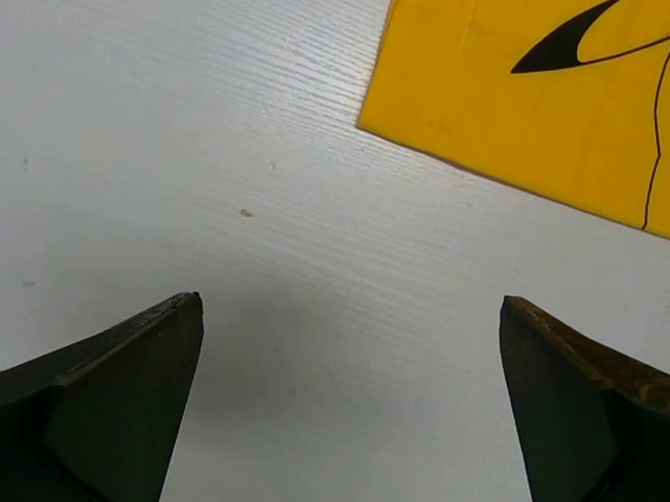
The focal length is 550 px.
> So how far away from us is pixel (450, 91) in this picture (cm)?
29.4 centimetres
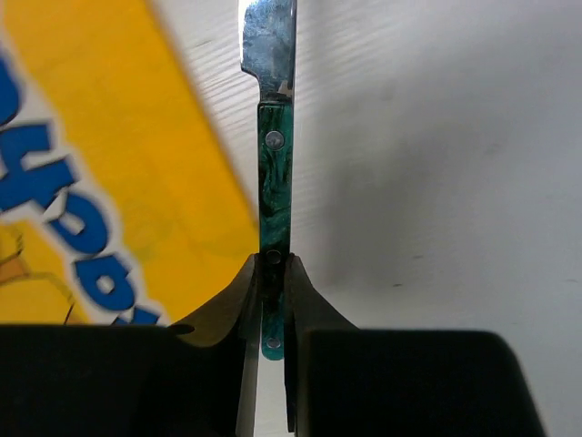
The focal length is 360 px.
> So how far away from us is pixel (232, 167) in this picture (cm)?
20.4 centimetres
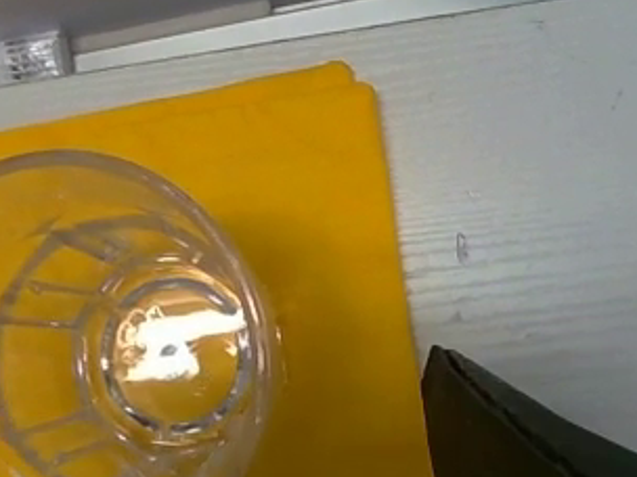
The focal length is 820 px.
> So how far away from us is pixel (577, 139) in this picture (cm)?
23.8 centimetres
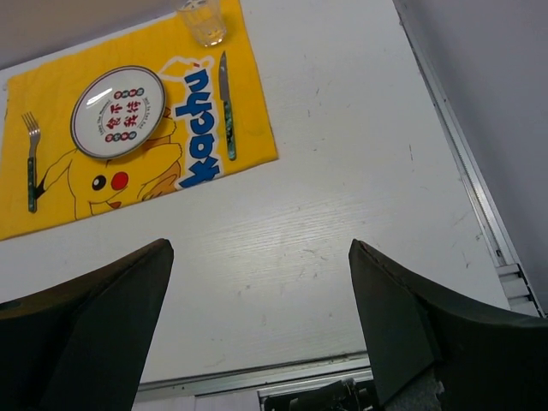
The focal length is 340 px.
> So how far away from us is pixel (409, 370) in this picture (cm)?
8.6 centimetres
